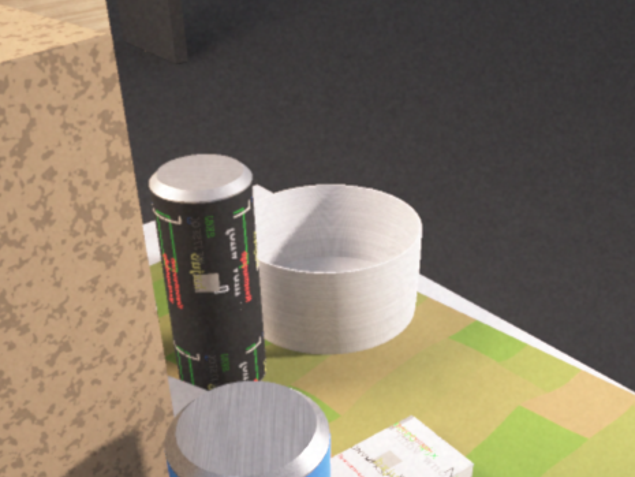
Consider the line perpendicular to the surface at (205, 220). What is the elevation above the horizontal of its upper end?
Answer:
roughly 0°
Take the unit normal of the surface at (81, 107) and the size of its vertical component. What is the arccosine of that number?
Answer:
roughly 90°
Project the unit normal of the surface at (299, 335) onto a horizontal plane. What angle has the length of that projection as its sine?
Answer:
roughly 87°
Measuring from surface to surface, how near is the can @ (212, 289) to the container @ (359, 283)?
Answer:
roughly 1.5 centimeters
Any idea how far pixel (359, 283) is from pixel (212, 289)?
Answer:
roughly 9.7 centimeters
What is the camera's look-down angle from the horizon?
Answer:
roughly 29°
